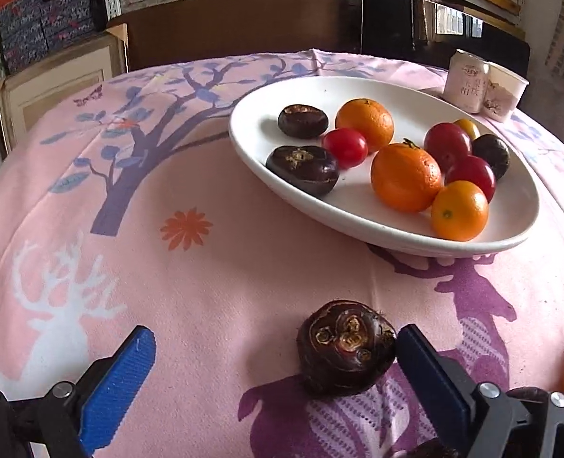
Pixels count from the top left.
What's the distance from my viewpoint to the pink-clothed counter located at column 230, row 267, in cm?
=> 15.3
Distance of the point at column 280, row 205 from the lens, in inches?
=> 7.4
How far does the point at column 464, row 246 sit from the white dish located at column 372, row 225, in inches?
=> 1.8
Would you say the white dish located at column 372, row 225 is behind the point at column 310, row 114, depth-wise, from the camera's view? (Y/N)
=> N
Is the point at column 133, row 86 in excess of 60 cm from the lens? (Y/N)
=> N
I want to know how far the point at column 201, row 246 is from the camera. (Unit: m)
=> 0.163
